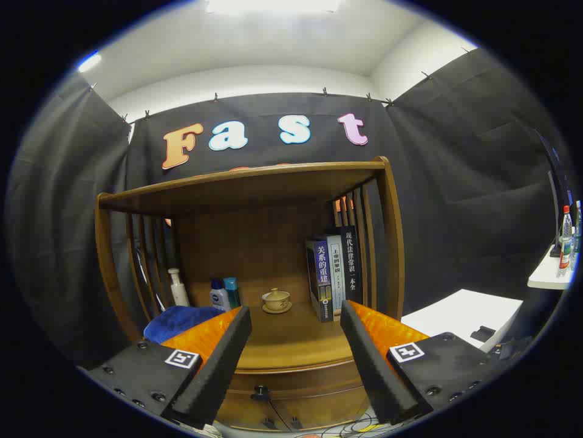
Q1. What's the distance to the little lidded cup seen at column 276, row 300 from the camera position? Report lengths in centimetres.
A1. 53.4 cm or so.

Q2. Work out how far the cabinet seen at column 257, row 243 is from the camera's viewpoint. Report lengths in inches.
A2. It's 25.5 in away.

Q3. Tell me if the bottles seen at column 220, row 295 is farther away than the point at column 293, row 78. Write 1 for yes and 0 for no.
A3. 0

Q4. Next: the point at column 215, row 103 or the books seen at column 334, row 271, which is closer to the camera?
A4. The books seen at column 334, row 271.

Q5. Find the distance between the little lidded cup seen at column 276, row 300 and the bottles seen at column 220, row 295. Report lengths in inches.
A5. About 6.7 in, straight-line.

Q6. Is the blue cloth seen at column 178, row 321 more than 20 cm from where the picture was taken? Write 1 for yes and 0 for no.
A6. 1

